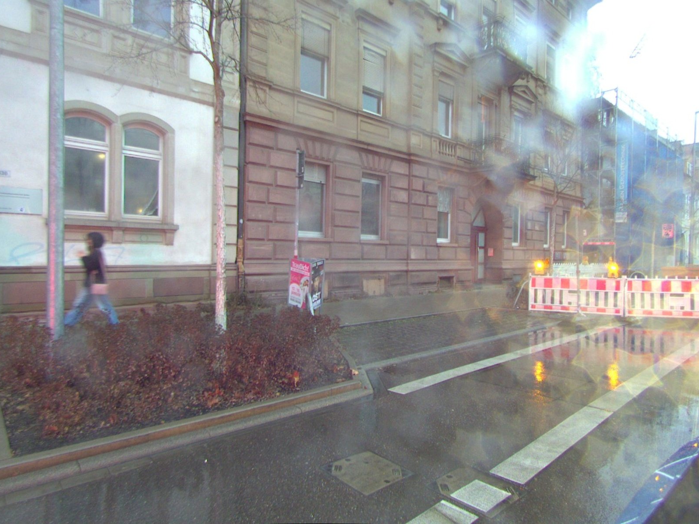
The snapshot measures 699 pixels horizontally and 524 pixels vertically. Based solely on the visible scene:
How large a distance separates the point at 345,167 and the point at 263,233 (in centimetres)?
323

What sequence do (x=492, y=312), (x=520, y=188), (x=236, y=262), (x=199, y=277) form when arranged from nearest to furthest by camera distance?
(x=199, y=277)
(x=236, y=262)
(x=492, y=312)
(x=520, y=188)

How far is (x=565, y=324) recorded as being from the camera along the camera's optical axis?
11195mm

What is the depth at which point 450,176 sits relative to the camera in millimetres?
15385

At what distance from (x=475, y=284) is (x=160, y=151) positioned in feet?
40.1

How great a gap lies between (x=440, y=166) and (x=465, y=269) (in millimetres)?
3764

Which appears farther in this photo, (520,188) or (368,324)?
(520,188)

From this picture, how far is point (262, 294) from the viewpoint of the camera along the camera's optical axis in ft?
33.5

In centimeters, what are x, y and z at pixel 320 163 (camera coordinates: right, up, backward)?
(-81, 256, -1171)

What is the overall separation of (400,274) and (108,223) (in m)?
8.49

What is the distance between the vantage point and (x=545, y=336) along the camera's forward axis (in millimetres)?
11708

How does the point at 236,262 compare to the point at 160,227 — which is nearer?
the point at 160,227

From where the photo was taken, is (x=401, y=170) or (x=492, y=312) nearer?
(x=492, y=312)

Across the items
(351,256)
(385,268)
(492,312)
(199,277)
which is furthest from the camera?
(385,268)

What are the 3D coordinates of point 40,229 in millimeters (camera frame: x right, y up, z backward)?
(-5431, 561, -7292)

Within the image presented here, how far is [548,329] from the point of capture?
11737mm

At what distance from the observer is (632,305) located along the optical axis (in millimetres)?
11197

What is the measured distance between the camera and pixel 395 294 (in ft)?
44.0

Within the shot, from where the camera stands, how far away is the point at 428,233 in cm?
1463

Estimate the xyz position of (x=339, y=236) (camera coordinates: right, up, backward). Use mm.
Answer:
(-288, 688, -11971)

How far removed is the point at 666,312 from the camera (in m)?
11.0

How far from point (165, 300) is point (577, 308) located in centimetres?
1010

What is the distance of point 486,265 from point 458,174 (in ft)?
15.3
